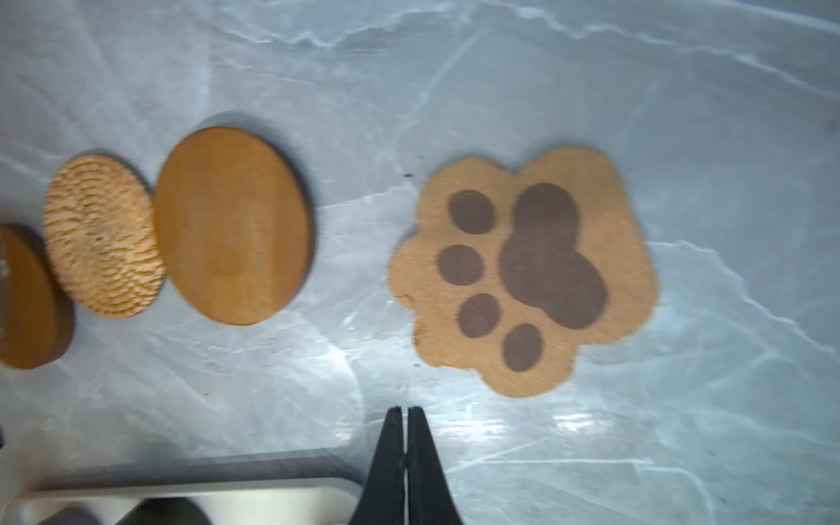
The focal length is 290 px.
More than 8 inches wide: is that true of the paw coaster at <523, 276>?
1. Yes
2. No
2
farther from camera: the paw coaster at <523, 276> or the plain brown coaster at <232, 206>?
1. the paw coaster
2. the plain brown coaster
2
